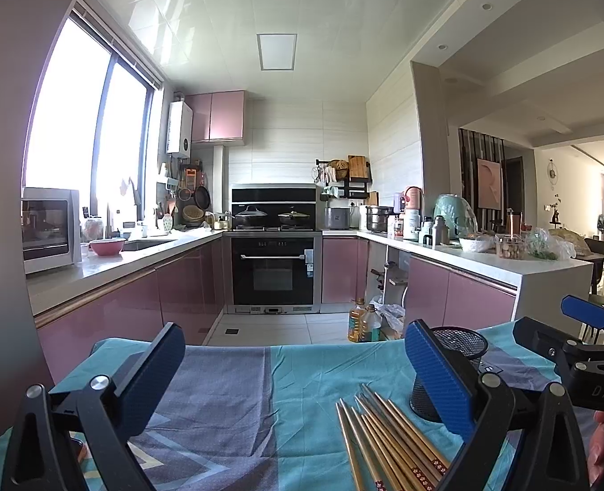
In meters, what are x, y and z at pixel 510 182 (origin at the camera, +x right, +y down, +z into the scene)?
(3.294, -0.995, 3.314)

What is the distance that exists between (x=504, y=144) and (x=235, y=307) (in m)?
4.43

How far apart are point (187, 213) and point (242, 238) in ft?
2.42

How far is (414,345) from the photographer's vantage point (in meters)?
0.10

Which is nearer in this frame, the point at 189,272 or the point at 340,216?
the point at 189,272

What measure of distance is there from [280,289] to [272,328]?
40.8 cm

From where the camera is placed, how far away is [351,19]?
1370mm

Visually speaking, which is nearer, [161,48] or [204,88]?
[161,48]

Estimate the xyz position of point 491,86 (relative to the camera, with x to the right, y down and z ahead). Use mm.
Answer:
(1948, -1617, 1948)

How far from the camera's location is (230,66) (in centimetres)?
200.1

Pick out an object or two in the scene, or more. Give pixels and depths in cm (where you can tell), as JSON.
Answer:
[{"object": "table cloth", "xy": [221, 404], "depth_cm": 29.6}, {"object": "chopsticks", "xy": [386, 444], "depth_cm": 22.6}, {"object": "oven", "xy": [273, 270], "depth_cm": 249.2}, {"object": "black mesh cup", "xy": [466, 350]}]

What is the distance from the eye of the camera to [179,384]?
0.32 metres

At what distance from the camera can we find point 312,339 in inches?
80.05

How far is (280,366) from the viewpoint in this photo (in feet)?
1.29

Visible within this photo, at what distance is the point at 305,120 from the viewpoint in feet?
9.50

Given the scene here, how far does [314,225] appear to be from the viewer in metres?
2.76

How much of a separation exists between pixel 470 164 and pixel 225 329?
11.881ft

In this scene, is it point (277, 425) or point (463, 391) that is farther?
point (277, 425)
